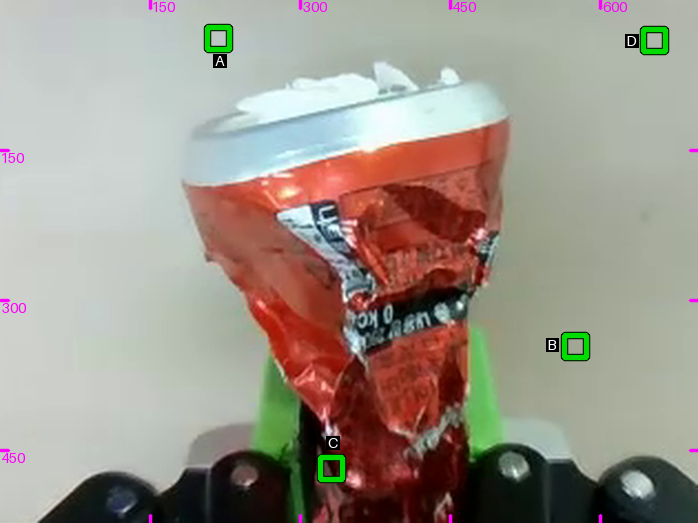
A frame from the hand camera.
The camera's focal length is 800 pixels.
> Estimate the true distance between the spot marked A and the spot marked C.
6.3 inches
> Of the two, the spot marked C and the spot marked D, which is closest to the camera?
Pretty sure it's the spot marked C.
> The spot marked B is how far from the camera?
I'd estimate 10.3 inches.
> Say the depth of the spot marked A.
About 9.3 inches.
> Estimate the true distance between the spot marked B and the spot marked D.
It comes to 4.1 inches.
